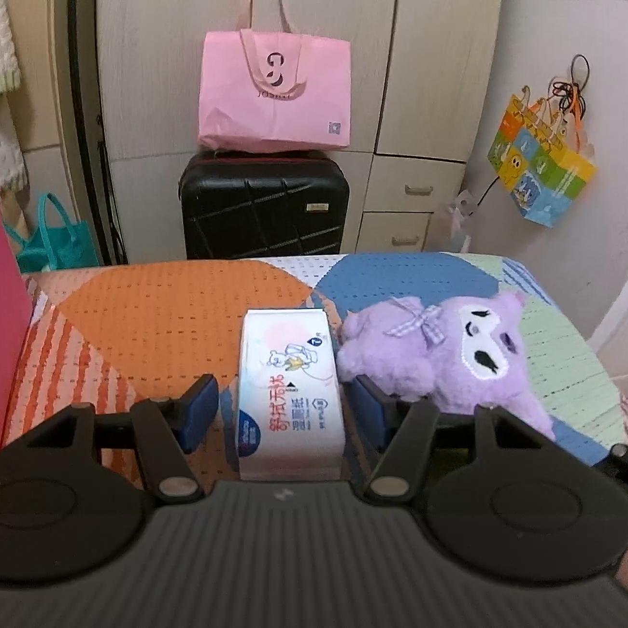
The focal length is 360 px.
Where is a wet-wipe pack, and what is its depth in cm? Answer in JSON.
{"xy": [290, 408], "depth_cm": 13.8}
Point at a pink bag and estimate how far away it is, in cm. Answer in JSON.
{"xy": [273, 92], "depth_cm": 64.6}
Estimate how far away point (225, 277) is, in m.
0.229
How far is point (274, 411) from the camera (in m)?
0.137
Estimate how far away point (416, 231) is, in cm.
111.8
